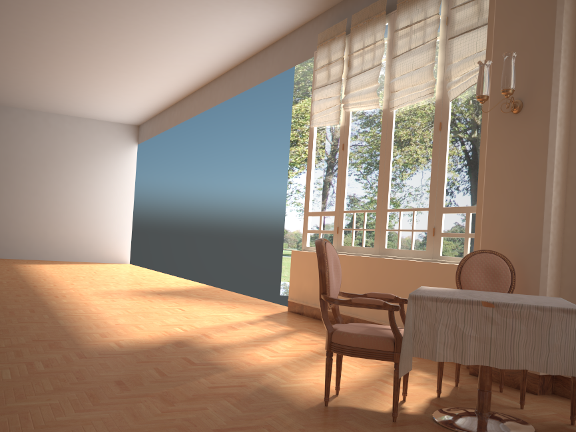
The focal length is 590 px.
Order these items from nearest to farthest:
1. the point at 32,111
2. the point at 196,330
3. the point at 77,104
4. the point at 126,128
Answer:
the point at 196,330, the point at 77,104, the point at 32,111, the point at 126,128

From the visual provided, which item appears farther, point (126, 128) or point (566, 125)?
point (126, 128)

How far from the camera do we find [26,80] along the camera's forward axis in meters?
12.6

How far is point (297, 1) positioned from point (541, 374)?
5.63 meters

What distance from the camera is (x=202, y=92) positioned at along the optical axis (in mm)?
12253

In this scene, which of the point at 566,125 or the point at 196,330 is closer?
the point at 566,125

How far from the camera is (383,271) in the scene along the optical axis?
19.6ft

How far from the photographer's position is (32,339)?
4564 mm

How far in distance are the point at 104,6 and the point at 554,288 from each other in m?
6.96

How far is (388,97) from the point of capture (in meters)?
6.40

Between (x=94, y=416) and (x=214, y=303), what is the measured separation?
5.22m

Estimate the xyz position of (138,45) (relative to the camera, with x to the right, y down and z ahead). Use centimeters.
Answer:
(-248, -282, 985)

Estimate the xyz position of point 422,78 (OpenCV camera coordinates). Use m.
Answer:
(1.31, -1.33, 5.83)

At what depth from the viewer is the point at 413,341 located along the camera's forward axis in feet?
9.42

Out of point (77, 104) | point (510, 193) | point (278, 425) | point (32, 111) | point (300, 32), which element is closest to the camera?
point (278, 425)

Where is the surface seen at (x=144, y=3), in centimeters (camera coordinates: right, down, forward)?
(-194, -287, 806)

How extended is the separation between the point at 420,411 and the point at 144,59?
29.3ft

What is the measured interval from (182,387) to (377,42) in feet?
15.0

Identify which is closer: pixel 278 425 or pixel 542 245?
pixel 278 425

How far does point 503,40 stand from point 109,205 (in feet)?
45.8

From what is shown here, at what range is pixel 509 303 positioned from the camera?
9.03 feet

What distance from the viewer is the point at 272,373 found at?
13.0 feet

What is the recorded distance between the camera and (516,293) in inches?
161
